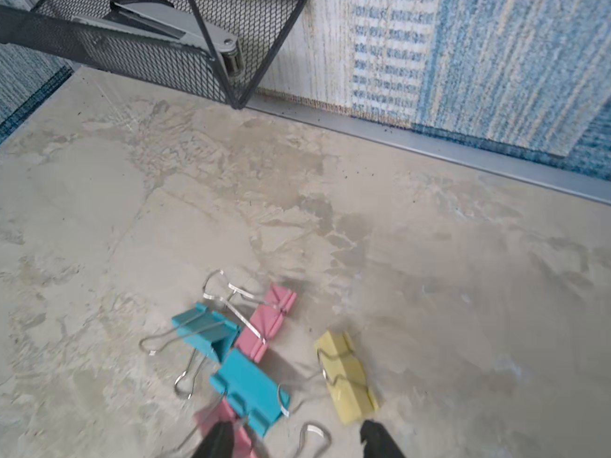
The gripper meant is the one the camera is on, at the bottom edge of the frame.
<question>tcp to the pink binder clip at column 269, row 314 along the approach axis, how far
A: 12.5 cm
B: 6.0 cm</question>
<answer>A</answer>
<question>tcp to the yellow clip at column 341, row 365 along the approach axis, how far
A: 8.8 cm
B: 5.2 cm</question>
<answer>A</answer>
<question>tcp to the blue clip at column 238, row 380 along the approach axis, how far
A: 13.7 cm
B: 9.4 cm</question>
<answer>B</answer>
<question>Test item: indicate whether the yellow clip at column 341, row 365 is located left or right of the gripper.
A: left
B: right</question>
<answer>B</answer>
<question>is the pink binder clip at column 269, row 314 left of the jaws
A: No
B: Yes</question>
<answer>B</answer>
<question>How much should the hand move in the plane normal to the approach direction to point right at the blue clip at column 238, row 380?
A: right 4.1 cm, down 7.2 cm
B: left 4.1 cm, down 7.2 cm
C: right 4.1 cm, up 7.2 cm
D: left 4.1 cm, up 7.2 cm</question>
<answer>B</answer>
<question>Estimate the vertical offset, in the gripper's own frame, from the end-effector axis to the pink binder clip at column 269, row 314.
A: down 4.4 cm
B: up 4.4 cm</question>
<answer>A</answer>
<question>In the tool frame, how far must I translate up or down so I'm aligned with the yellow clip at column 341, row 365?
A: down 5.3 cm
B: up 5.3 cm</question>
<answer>A</answer>
